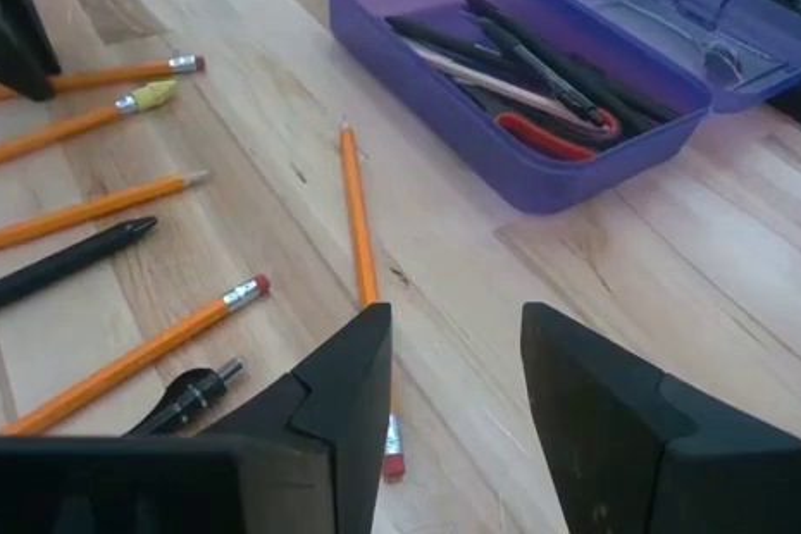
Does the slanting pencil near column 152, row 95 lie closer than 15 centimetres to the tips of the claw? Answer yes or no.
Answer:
no
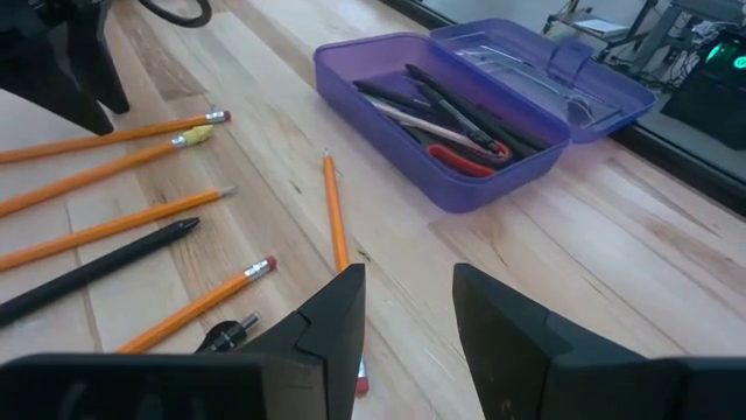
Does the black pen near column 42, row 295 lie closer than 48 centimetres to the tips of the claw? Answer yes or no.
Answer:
yes
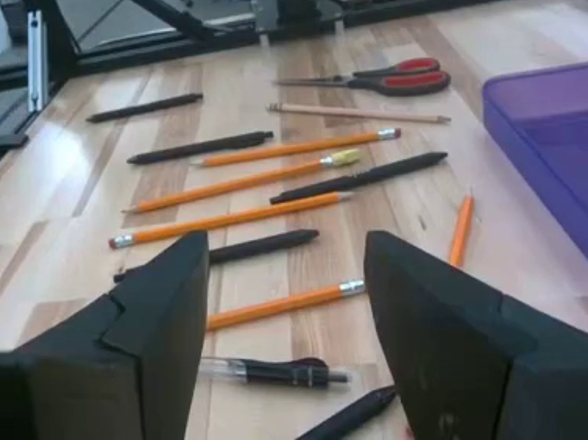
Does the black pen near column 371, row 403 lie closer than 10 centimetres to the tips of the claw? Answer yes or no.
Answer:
no
